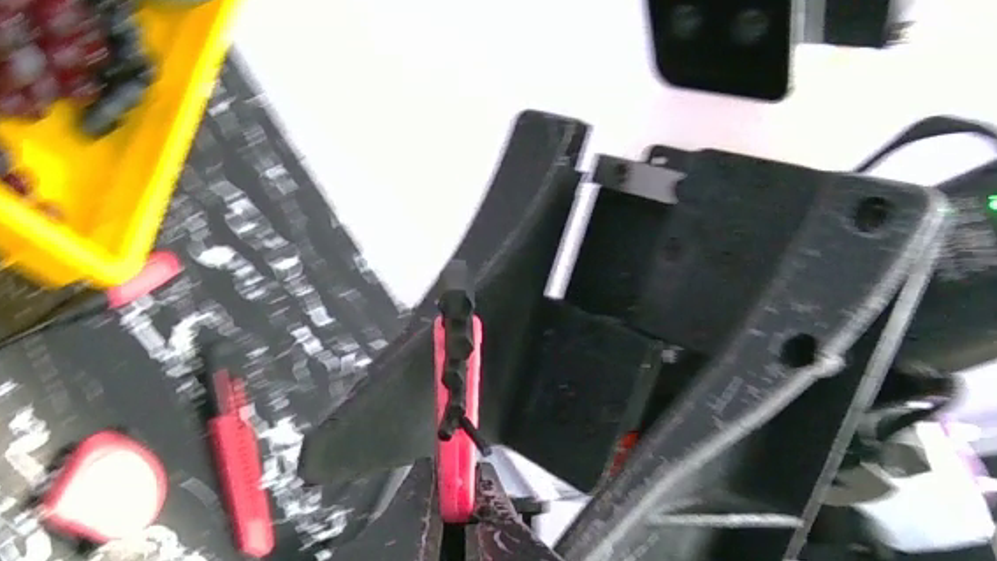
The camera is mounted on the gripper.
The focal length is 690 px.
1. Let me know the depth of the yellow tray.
approximately 0.456 meters
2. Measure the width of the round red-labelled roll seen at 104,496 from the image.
approximately 0.060 meters
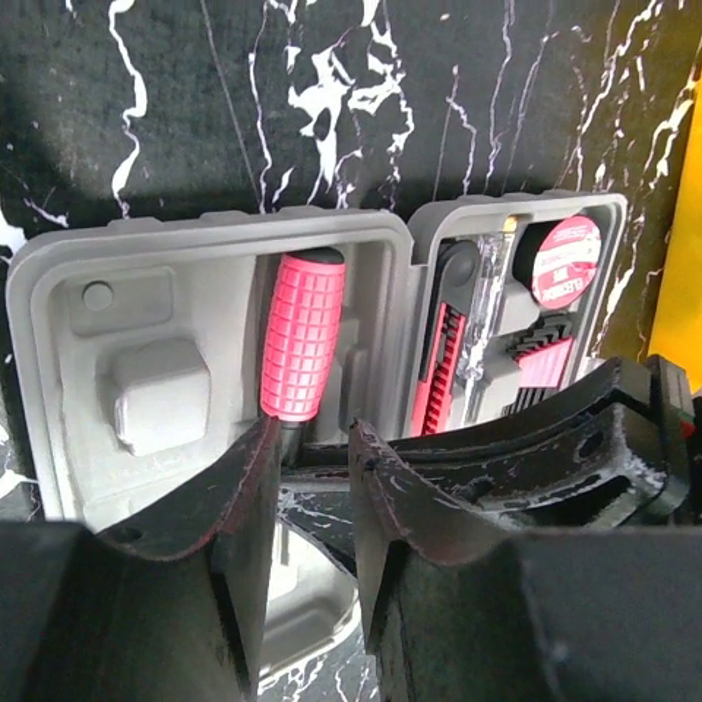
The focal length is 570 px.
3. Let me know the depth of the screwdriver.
approximately 0.175 meters
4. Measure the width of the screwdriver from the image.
approximately 0.022 meters
